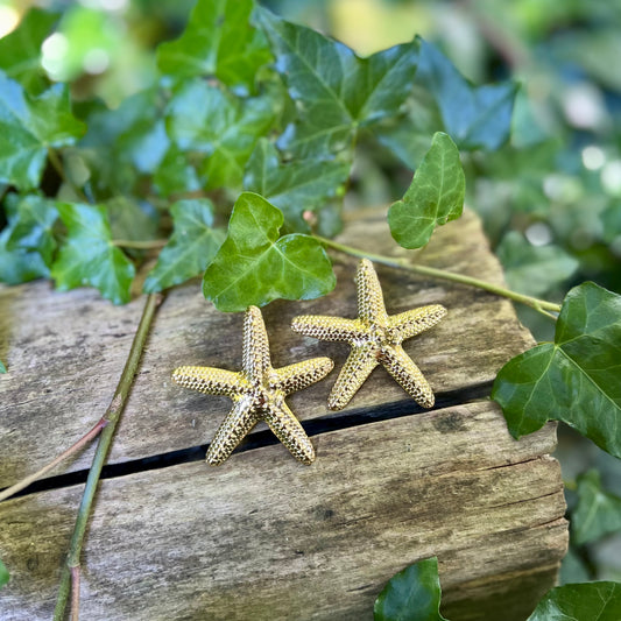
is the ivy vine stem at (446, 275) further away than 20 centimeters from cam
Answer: yes
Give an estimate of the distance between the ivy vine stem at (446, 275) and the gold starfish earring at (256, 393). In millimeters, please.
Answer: 67 millimeters
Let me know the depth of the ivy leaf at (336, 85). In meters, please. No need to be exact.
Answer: 0.25 meters
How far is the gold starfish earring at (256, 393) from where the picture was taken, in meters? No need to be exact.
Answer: 0.23 meters
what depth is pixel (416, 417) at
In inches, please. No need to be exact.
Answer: 9 inches
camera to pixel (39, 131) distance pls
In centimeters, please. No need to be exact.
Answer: 26 centimeters
